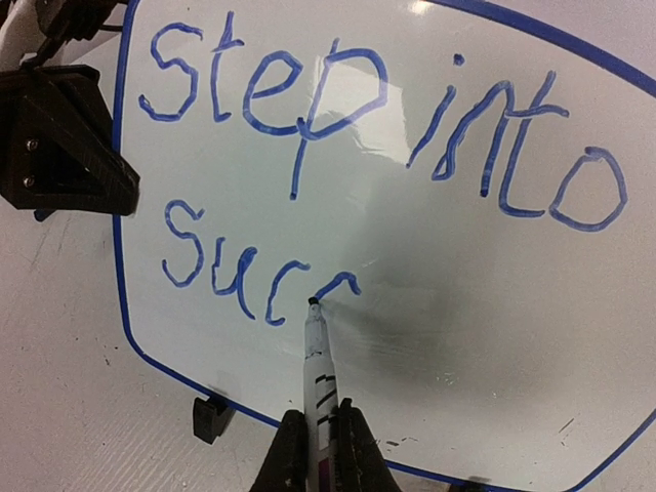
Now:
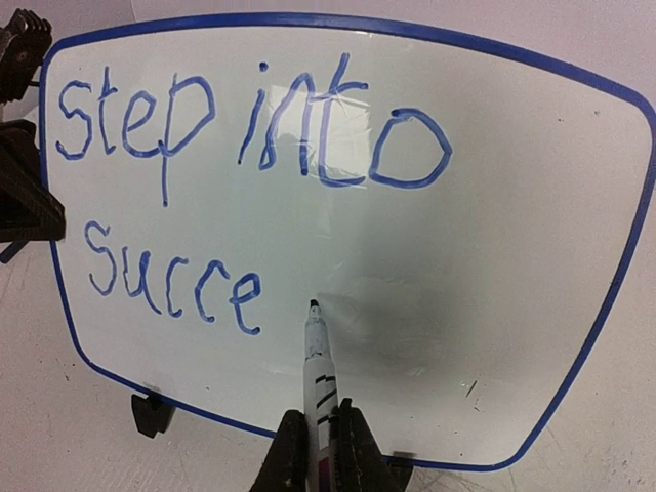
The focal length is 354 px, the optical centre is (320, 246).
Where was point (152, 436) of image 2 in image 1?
[210, 441]
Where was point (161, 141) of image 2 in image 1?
[302, 119]
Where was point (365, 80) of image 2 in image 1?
[567, 107]
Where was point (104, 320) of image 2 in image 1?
[172, 313]
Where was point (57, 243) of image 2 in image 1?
[123, 218]
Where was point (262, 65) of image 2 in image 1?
[457, 57]
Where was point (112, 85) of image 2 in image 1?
[236, 36]
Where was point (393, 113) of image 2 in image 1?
[586, 150]
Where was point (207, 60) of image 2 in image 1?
[384, 33]
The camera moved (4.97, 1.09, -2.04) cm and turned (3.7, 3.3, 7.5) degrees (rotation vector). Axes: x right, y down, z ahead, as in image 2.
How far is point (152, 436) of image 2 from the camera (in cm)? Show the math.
Same point in image 1: (210, 441)
Lens distortion: too large to triangulate
Depth by eye ≈ 18.6 cm
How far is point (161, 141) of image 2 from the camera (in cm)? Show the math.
Same point in image 1: (302, 119)
Lens distortion: too large to triangulate
Depth by eye ≈ 13.5 cm
